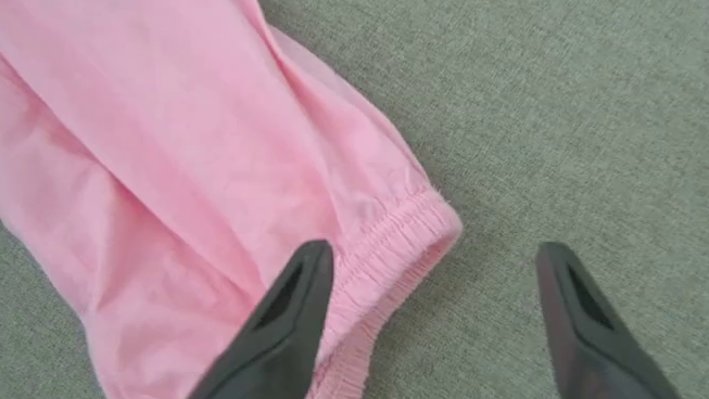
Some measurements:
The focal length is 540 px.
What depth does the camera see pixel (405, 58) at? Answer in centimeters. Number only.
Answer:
23.4
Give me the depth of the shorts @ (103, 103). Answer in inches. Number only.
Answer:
9.0
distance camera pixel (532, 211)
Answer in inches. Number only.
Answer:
8.3
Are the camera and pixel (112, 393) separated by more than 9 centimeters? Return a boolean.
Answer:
true
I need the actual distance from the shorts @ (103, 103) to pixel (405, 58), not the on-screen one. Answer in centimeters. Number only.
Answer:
12.4
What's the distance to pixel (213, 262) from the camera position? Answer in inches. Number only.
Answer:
8.2
